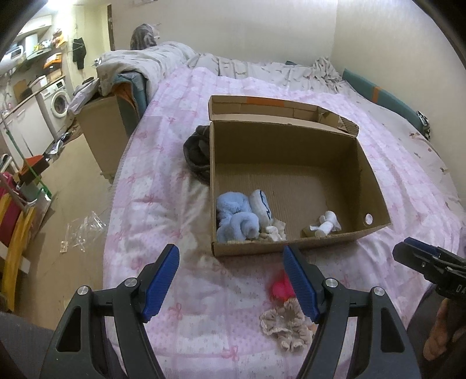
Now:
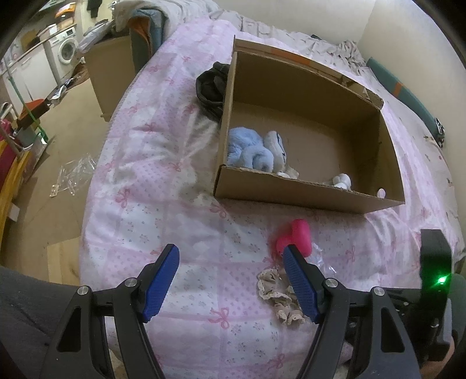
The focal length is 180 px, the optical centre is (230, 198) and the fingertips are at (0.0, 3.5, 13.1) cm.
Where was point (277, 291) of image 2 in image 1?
[278, 326]
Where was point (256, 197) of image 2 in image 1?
[249, 252]
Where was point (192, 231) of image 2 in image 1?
[199, 288]
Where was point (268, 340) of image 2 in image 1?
[274, 366]
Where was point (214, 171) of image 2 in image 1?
[211, 235]
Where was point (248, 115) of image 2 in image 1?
[233, 176]
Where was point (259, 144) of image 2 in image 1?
[245, 206]
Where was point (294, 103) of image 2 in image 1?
[274, 155]
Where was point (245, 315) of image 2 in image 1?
[252, 349]
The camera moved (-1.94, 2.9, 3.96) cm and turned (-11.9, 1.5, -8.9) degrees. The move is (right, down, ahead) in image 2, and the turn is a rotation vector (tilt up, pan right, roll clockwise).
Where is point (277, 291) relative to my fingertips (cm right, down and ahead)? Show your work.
In image 1: (278, 326)
Lens distortion: large, but it has little effect on this depth
With the camera's turn undone = (278, 326) rotated by (11.9, -1.5, 8.9) degrees = (253, 281)
Parallax in x = 253 − 277 = -24 px
Pixels from centre = 253 − 230 = 23 px
Depth = (focal length × move right − pixels from centre × move ahead) / parallax = (180 × (-1.94) − 23 × 3.96) / (-24) = (-349.2 − 91.08) / (-24) = -440.28 / (-24) = 18.3 cm
Right of the camera ≈ 5.3 cm
Down from the camera ≈ 10.7 cm
From the fingertips = (right, down, depth) − fingertips = (5.3, 10.7, 18.3) − (0.0, 3.5, 13.1) = (5.3, 7.2, 5.2) cm
Would closing now pinch that exact spot? no
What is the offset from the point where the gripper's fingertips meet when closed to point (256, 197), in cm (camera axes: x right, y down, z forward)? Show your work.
In image 1: (249, 252)
Lens distortion: small
With the camera's turn undone = (249, 252) rotated by (11.9, -1.5, 8.9) degrees = (238, 215)
Parallax in x = 238 − 256 = -18 px
Pixels from centre = 238 − 230 = 8 px
Depth = (focal length × move right − pixels from centre × move ahead) / parallax = (180 × (-1.94) − 8 × 3.96) / (-18) = (-349.2 − 31.68) / (-18) = -380.88 / (-18) = 21.2 cm
Right of the camera = (x − centre x) × depth / focal length = (256 − 230) × 21.2 / 180 = 3.1 cm
Down from the camera = (y − centre y) × depth / focal length = (197 − 198) × 21.2 / 180 = -0.1 cm
From the fingertips = (right, down, depth) − fingertips = (3.1, -0.1, 21.2) − (0.0, 3.5, 13.1) = (3.1, -3.6, 8.1) cm
Would closing now pinch that exact spot? no
